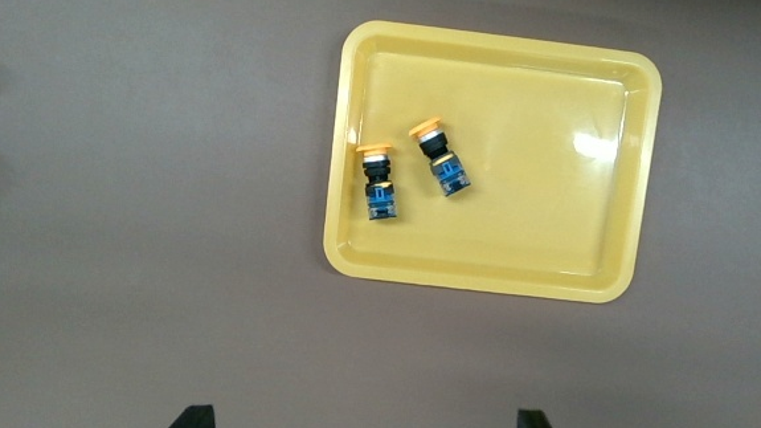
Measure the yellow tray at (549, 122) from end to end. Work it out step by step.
Actual size ~ 33.3 cm
Opposite edges: (333, 145), (646, 181)
Size in pixels = sqrt((646 - 333)**2 + (181 - 145)**2) = 315 px
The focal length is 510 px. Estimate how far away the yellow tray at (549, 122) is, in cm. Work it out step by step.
Depth = focal length * actual size / size in pixels = 510 * 33.3 / 315 = 53.9 cm
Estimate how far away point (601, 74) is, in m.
0.546
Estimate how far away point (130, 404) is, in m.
0.583
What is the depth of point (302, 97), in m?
0.551
